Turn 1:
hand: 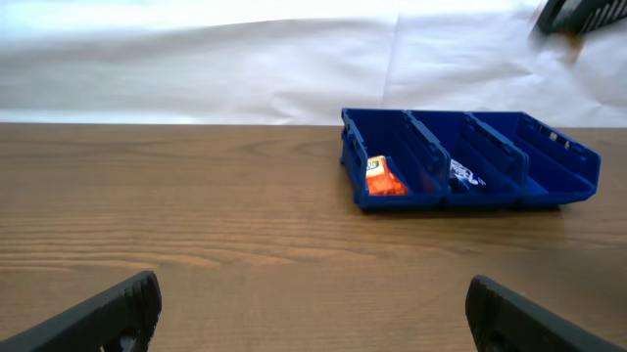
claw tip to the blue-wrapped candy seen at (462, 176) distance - 38 cm
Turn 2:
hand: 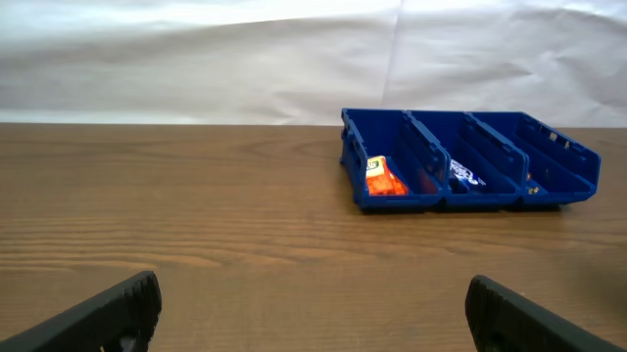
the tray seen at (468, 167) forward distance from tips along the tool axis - 36 cm
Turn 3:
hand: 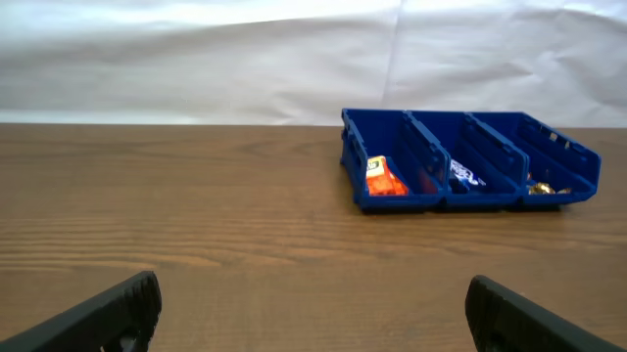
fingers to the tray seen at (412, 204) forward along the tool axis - 26 cm
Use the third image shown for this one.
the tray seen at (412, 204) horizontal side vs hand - right
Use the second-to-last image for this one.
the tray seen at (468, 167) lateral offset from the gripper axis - right: 21 cm
